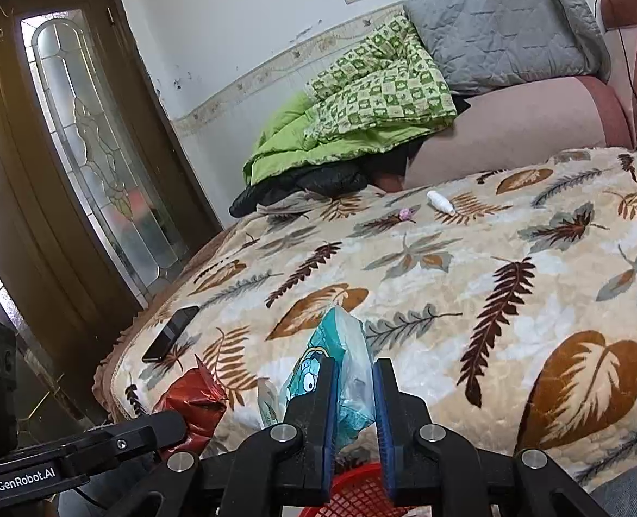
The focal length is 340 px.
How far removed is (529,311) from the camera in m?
0.312

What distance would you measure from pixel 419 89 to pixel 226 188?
1085 millimetres

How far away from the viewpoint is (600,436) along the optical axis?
198 mm

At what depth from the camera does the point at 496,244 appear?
0.472 metres

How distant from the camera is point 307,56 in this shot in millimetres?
1120

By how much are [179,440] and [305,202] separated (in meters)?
0.875

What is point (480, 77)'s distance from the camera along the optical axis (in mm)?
774

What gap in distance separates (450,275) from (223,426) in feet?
1.305

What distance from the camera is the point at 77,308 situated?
0.945 metres

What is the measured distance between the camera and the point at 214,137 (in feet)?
4.810

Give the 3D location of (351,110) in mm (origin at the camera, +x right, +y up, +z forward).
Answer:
(89, 431, 900)

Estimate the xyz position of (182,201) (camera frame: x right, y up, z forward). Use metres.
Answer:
(-0.632, 0.267, 1.446)

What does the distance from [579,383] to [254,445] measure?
29.9 centimetres

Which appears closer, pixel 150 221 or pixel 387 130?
pixel 387 130

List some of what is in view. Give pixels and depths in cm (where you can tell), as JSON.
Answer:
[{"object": "tiny pink scrap", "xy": [405, 214], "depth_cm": 67.8}, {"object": "black phone", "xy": [170, 333], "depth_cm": 64.6}, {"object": "light blue tissue pack", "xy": [341, 357], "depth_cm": 12.2}, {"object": "wooden door", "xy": [58, 150]}, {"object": "small white bottle", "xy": [441, 202], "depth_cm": 65.0}]

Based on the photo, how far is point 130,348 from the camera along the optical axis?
0.689 m

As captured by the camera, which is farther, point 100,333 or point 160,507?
point 100,333

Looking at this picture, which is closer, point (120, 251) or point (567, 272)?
point (567, 272)
